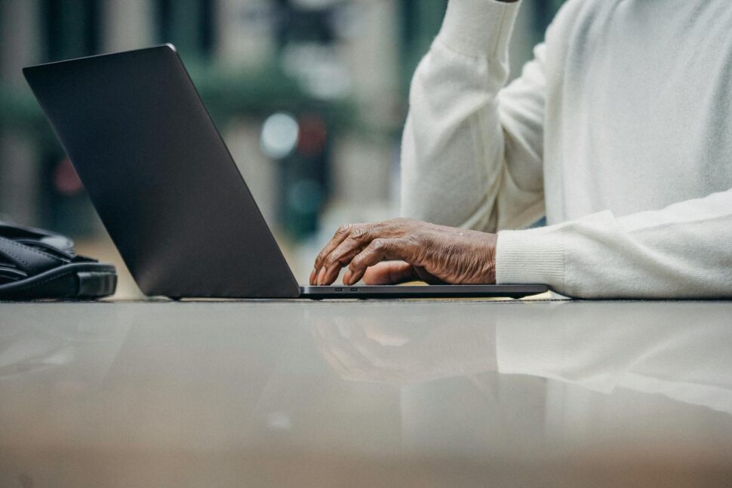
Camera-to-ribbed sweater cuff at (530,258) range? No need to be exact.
Maybe 73 centimetres.
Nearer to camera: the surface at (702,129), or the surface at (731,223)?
The surface at (731,223) is in front.
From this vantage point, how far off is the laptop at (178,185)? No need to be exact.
I'd say 70 centimetres.
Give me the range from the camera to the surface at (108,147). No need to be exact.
74 centimetres, roughly.
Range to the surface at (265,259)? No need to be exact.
69 centimetres or so.
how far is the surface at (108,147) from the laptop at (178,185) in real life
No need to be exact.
Straight line: 9 centimetres.
